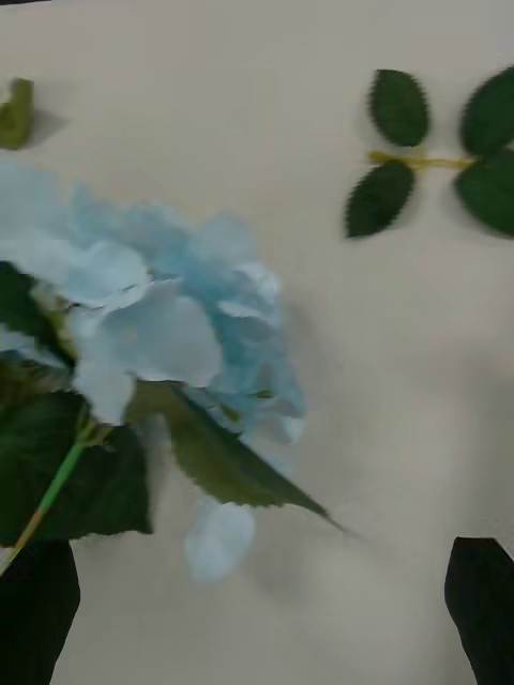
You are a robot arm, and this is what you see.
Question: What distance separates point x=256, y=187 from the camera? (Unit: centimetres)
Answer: 24.8 cm.

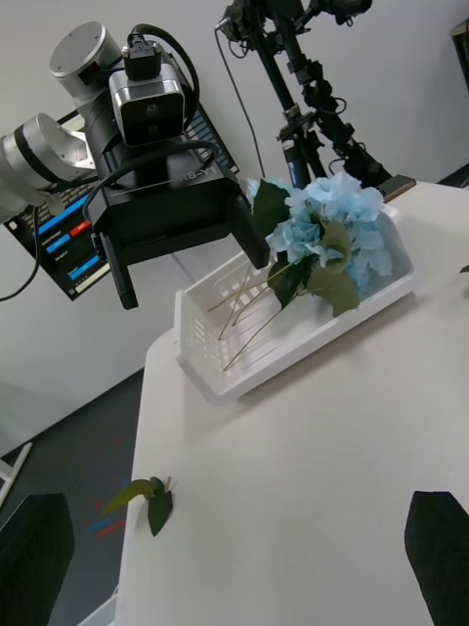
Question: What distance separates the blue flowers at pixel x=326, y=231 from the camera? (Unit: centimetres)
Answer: 54.5 cm.

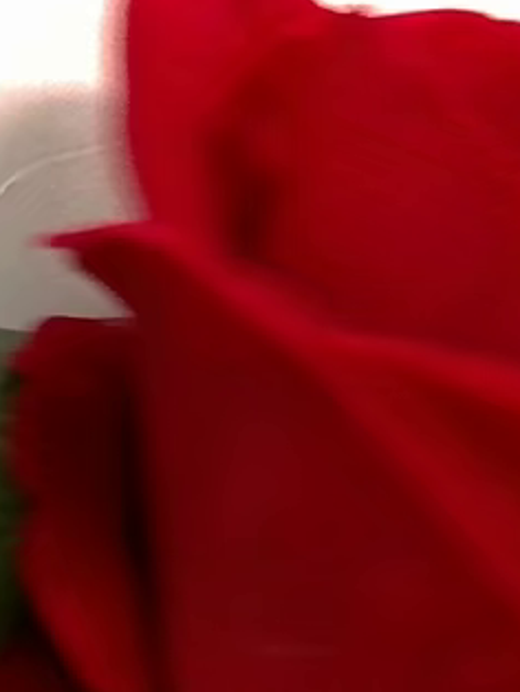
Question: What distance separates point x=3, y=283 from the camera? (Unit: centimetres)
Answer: 8.8 cm.

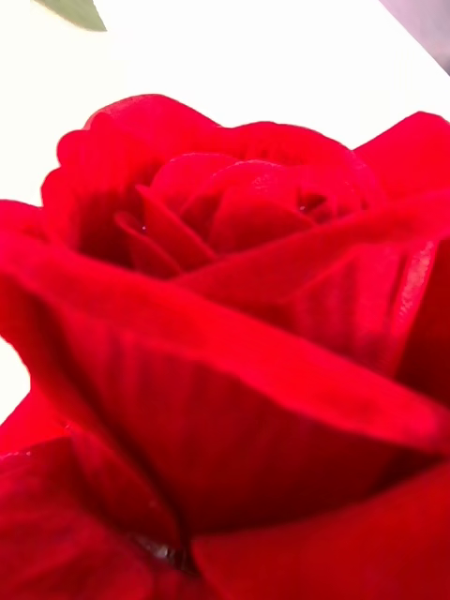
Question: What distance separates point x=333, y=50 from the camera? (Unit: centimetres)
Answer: 25.4 cm.

